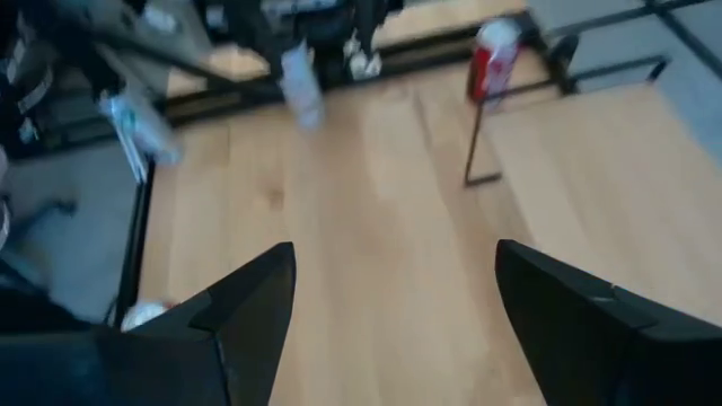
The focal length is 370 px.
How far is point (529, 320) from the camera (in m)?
0.09
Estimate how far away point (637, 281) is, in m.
0.32
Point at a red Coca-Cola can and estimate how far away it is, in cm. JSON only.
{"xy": [498, 35], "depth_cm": 51.3}
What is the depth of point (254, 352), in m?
0.07
